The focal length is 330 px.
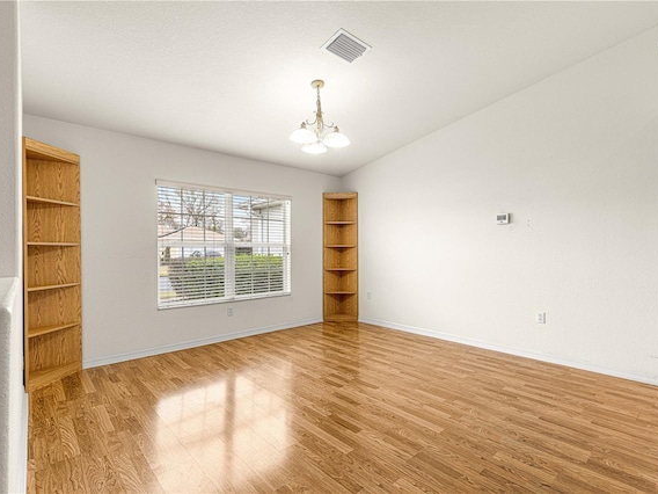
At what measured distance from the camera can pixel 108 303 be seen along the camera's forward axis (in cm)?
370

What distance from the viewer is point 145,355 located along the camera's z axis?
392 cm

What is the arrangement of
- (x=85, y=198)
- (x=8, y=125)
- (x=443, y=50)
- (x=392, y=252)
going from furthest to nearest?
(x=392, y=252)
(x=85, y=198)
(x=443, y=50)
(x=8, y=125)

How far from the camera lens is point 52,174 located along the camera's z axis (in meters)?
3.39

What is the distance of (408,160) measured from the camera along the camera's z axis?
16.3 feet

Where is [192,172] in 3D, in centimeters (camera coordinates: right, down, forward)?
(-176, -97, 433)

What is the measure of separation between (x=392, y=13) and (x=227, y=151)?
2.81m

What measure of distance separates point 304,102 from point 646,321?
398 cm

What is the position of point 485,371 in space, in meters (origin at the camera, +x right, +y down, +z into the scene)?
(1.60, 1.27, 3.30)

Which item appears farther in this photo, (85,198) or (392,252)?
(392,252)

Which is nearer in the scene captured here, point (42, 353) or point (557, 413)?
point (557, 413)

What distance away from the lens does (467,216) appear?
4.26m

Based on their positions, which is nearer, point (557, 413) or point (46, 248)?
point (557, 413)

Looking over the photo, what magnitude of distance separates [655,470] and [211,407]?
2916 mm

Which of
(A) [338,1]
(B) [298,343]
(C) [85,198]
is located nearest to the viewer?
(A) [338,1]

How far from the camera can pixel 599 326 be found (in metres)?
3.24

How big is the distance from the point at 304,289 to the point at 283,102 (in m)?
2.99

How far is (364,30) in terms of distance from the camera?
2613 millimetres

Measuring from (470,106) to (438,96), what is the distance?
1.88 ft

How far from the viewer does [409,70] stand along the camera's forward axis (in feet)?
10.4

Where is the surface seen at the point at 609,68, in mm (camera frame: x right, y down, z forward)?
(2791, -1764, 3173)

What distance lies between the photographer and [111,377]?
10.8ft

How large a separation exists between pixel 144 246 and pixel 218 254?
929 millimetres
